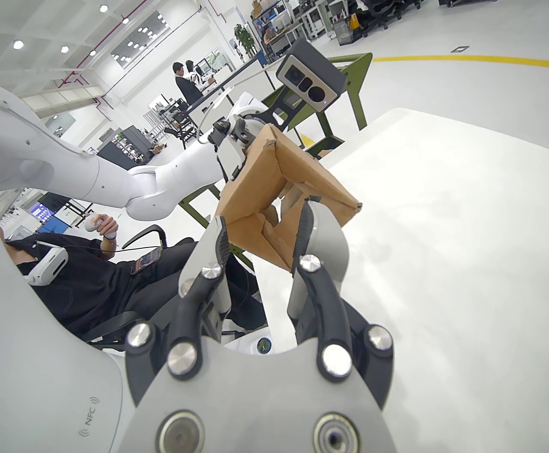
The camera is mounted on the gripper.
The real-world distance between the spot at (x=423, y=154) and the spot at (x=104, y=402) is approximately 689 mm.
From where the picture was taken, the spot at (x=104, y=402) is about 220 mm away.
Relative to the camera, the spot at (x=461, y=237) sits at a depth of 306 mm.
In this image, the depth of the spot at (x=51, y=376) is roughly 188 mm.
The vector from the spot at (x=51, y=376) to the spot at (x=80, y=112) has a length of 7346 mm.
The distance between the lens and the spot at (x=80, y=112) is 5160 mm.
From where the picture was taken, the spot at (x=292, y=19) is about 4227 mm away.
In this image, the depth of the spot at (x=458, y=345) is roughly 238 mm.
